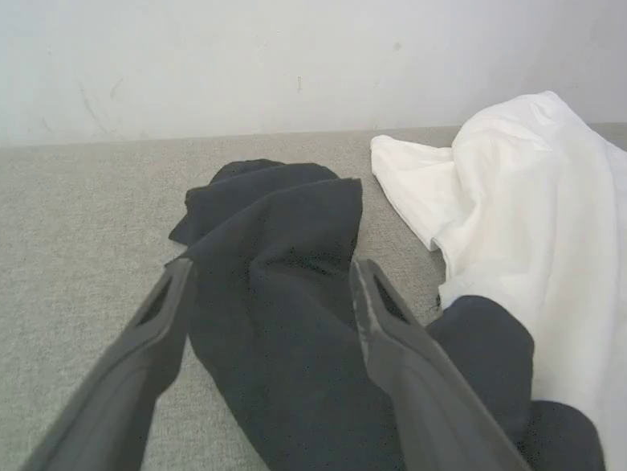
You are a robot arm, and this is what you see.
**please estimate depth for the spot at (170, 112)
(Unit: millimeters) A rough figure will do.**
500 mm

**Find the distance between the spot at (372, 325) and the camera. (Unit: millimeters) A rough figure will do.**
84 mm

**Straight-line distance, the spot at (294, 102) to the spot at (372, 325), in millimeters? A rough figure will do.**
492 mm

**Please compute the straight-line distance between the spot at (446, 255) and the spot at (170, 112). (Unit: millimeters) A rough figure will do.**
408 mm

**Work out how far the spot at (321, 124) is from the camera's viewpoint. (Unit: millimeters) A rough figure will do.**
568 mm

